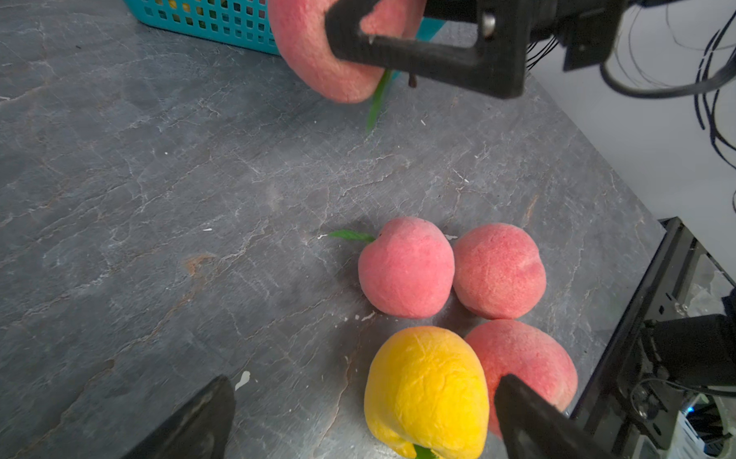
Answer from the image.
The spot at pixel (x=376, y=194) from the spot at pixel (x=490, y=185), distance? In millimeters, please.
164
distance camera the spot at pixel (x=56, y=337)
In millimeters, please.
156
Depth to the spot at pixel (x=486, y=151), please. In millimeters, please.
383
